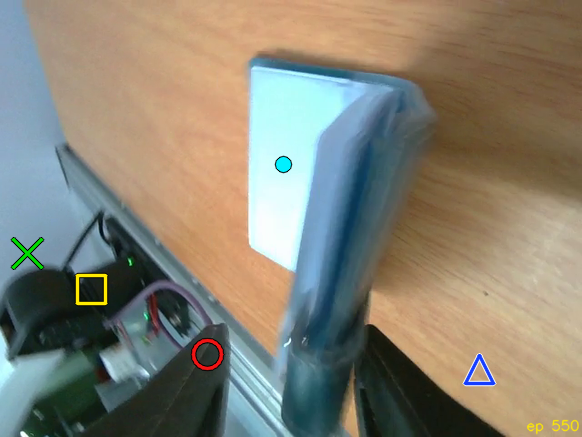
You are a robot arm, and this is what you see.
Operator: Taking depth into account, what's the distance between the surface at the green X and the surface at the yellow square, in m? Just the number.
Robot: 0.373
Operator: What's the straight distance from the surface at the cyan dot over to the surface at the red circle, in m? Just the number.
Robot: 0.120
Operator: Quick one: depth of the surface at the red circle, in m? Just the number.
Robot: 0.073
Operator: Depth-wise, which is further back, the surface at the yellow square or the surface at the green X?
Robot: surface at the green X
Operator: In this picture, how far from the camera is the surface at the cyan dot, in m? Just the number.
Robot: 0.179
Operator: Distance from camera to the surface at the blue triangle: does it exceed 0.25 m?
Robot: No
